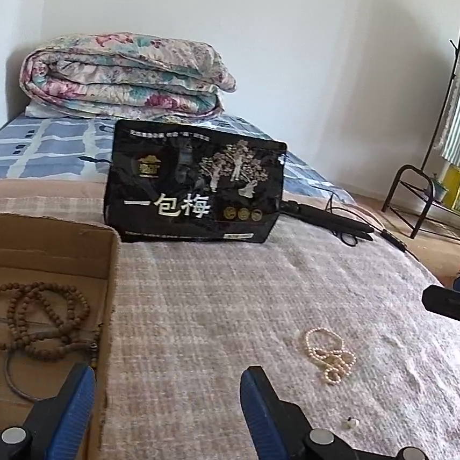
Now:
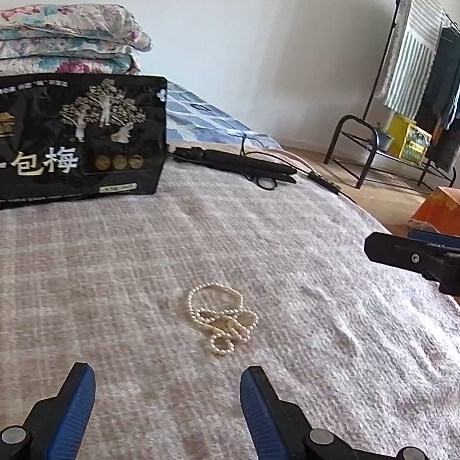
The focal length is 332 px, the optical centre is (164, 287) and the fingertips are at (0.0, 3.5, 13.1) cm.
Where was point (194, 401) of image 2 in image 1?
[316, 418]
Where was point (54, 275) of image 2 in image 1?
[200, 309]
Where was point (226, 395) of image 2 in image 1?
[336, 414]
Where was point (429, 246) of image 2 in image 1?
out of view
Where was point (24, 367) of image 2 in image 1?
[190, 385]
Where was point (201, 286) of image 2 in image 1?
[313, 329]
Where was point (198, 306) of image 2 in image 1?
[313, 345]
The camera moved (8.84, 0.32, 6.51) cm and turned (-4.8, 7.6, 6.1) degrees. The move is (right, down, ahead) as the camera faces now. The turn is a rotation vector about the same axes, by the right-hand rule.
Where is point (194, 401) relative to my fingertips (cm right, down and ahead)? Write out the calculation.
Match in image 1: (316, 418)
Lens distortion: too large to triangulate
Estimated depth: about 21.2 cm
Right of the camera: about 2.0 cm
Down from the camera: about 7.6 cm
From the fingertips = (right, down, depth) - fingertips = (2.0, 7.6, 21.2) - (0.0, 3.5, 13.1) = (2.0, 4.1, 8.1) cm
Is that point where the fingertips would close? no
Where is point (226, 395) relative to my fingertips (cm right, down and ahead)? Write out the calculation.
Match in image 1: (336, 414)
Lens distortion: too large to triangulate
Estimated depth: about 21.9 cm
Right of the camera: about 4.3 cm
Down from the camera: about 7.5 cm
From the fingertips = (right, down, depth) - fingertips = (4.3, 7.5, 21.9) - (0.0, 3.5, 13.1) = (4.3, 4.0, 8.8) cm
Is that point where the fingertips would close? no
